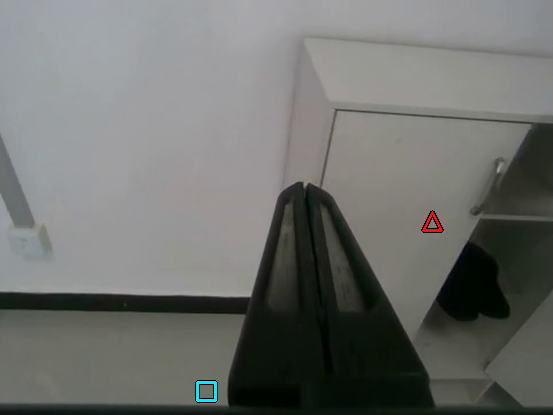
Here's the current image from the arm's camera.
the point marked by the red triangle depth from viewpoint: 52 centimetres.
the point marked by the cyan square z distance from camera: 89 centimetres.
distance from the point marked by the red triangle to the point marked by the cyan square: 68 centimetres.
